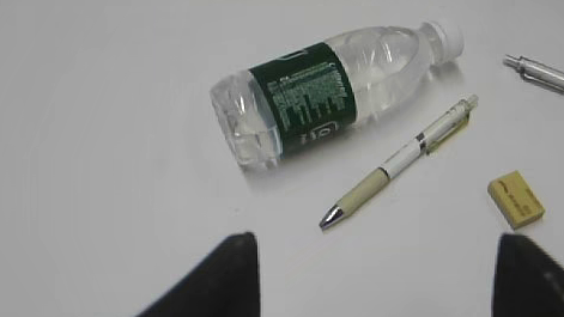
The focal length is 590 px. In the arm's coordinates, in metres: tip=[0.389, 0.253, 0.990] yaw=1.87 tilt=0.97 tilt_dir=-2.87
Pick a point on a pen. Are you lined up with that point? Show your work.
Pen: at (400, 163)
Where the gripper would land if lowered vertically: below the image
Gap right in the image: about 0.031 m
Gap up in the image: about 0.158 m
Image right, in the arm's axes = (cos(yaw), sin(yaw)) = (cos(1.87), sin(1.87)) = (-0.295, 0.956)
Image up, in the arm's axes = (-sin(yaw), cos(yaw)) = (-0.956, -0.295)
Move = gap right * image right + gap up * image up = 0.031 * (-0.295, 0.956) + 0.158 * (-0.956, -0.295) = (-0.160, -0.017) m
New position = tip + move = (0.389, 0.253) + (-0.160, -0.017) = (0.229, 0.236) m
Distance to move = sqrt((-0.160)^2 + (-0.017)^2) = 0.161 m
Lined up (within 0.02 m)? 0.161 >= 0.02, so no
